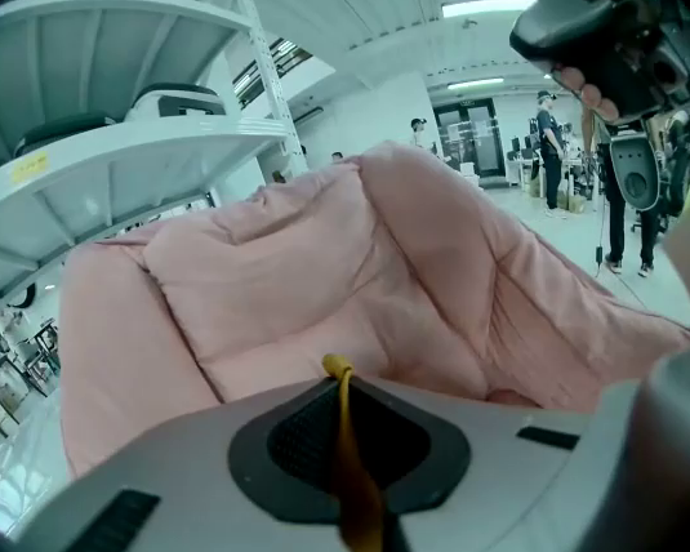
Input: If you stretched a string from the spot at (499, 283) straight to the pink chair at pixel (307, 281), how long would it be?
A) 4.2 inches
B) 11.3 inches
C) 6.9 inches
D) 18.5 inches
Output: B)
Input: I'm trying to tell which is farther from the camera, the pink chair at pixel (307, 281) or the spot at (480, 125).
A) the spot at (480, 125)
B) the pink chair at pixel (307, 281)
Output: A)
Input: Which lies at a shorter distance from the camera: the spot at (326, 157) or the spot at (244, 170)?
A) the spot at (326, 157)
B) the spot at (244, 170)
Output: B)
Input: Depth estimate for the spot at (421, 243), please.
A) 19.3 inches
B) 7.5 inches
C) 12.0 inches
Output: C)
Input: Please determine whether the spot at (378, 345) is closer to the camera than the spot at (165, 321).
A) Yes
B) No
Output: B)
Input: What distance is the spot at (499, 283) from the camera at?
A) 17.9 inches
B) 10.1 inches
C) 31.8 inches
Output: B)
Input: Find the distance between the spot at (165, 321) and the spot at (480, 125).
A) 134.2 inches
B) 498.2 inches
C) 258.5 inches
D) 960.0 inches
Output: C)
